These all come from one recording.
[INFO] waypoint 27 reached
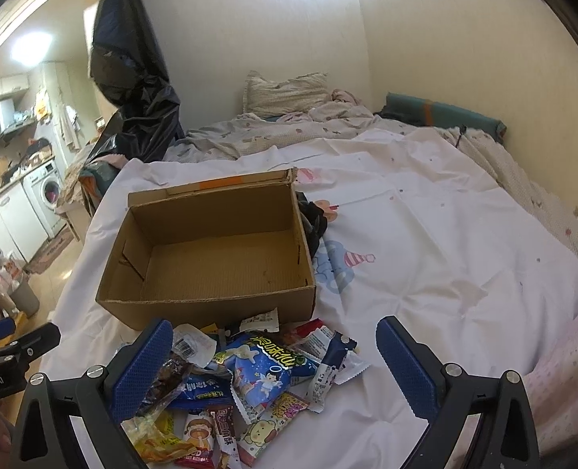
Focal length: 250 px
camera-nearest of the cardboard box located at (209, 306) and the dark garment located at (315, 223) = the cardboard box
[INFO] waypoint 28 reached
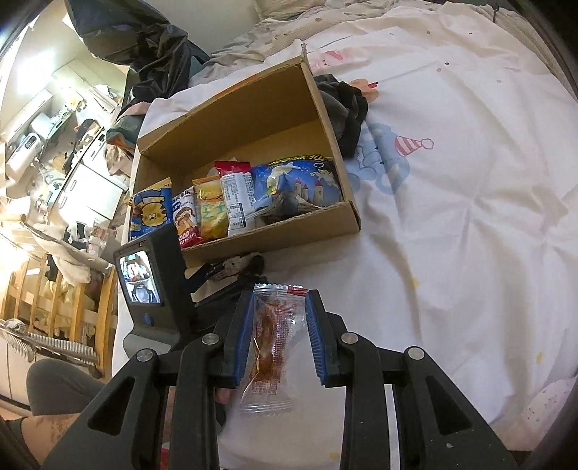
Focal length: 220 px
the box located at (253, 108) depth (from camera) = 252 mm
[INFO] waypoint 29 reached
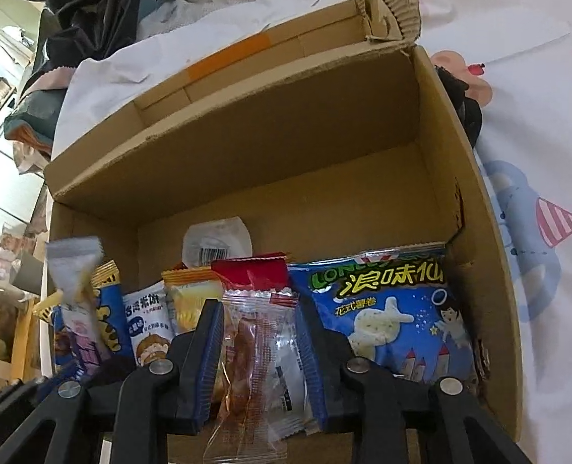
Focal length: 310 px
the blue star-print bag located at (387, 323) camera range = 130 mm
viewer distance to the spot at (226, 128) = 169 mm
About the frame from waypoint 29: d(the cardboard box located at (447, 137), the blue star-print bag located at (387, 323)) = 88 mm
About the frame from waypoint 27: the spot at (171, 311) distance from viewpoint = 254 mm
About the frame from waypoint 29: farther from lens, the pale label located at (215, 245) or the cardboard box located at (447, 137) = the pale label
